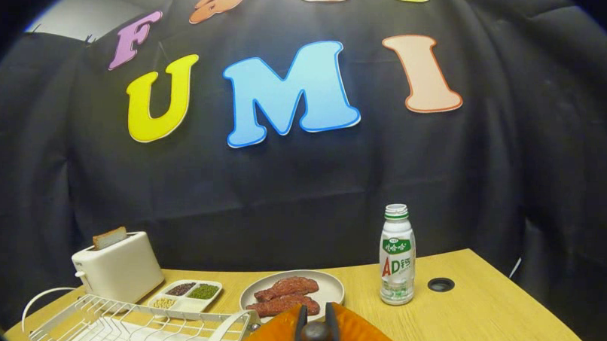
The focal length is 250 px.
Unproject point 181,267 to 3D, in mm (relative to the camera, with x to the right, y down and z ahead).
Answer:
(-386, 325, 640)

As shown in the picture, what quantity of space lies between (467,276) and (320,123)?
52.5 cm

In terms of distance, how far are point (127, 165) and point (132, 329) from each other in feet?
1.913

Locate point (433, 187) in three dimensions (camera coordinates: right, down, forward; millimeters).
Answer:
(320, 37, 552)

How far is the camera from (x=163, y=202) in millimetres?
647

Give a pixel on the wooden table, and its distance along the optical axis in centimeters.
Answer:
[489,334], 19.0 centimeters

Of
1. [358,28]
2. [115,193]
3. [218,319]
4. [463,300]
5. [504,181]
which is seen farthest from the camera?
[115,193]

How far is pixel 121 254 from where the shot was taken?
41.5 centimetres

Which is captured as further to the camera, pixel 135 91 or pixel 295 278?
pixel 135 91

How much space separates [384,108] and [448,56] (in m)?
0.296

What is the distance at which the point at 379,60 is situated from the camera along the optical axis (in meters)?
0.577

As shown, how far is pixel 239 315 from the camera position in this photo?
0.221 m

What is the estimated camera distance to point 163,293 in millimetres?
442

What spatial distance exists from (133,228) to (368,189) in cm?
74.7

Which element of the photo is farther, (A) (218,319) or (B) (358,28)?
(B) (358,28)

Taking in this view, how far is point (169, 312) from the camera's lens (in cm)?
27.1

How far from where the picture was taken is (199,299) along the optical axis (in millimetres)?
421

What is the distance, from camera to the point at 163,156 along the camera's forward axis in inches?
25.64
